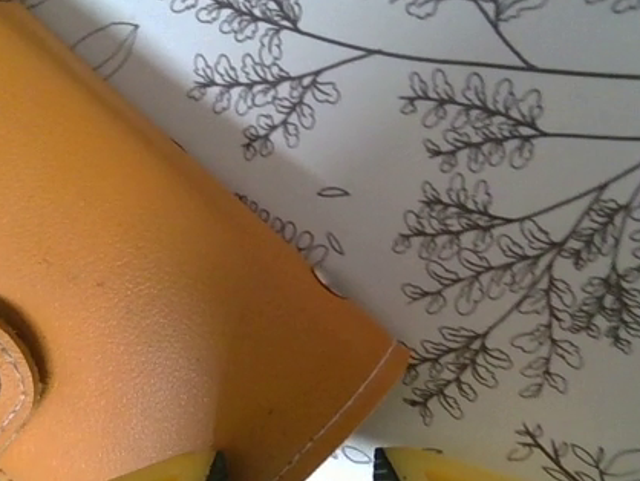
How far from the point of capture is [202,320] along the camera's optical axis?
92 mm

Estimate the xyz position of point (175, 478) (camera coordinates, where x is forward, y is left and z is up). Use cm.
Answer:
(7.8, 1.9, -3.2)

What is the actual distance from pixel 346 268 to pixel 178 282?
0.087 ft

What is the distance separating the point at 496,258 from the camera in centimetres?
8.6

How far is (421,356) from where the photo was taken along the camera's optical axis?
93mm

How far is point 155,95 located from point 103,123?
0.010 meters

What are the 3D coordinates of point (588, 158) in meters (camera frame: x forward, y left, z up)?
(0.079, -0.035, 0.011)

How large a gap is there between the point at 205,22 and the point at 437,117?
0.127 ft

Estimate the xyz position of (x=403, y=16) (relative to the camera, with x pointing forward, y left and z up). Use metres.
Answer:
(0.082, -0.011, 0.031)

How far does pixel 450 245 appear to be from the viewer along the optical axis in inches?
3.45

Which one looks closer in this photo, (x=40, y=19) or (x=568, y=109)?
(x=568, y=109)

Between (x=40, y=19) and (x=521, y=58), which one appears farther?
(x=40, y=19)

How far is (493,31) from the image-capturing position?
7.9 cm

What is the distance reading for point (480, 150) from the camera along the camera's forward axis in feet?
0.273

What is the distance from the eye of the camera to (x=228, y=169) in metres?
0.097

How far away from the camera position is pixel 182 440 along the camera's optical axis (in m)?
0.097

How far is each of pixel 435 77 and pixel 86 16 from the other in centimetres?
6.0

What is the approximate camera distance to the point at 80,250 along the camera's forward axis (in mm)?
96

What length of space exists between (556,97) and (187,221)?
55 millimetres

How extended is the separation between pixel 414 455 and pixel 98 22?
0.085 meters
